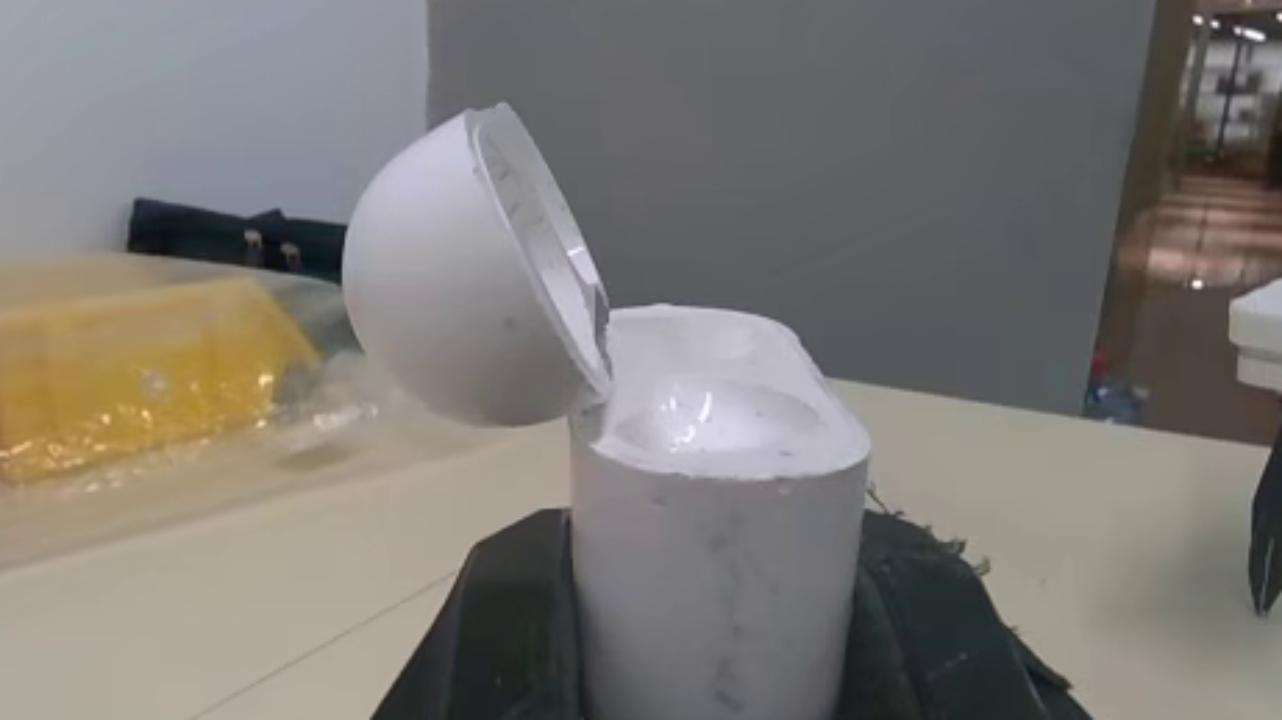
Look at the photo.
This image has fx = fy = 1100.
What's the camera depth reading for the lid?
(a) 72 millimeters (b) 23 millimeters (c) 34 millimeters (d) 49 millimeters
(a) 72 millimeters
Looking at the lid, how wide is it? No need to be exact.
18 millimeters.
